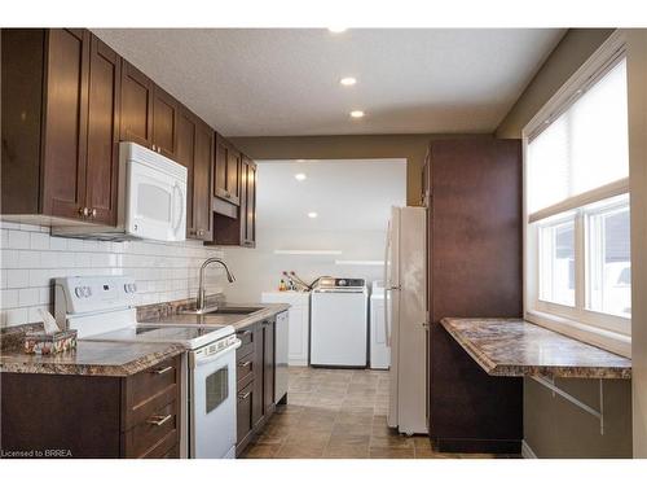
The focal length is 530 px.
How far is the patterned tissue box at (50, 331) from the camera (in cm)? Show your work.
Endpoints: (24, 336), (77, 337)
Physical span ≈ 21.2 cm
Span in pixels = √((77 - 24)² + (337 - 336)²) = 53 px
Distance from the camera = focal length · physical span / span in pixels = 530 · 21.2 / 53 = 212.0 cm
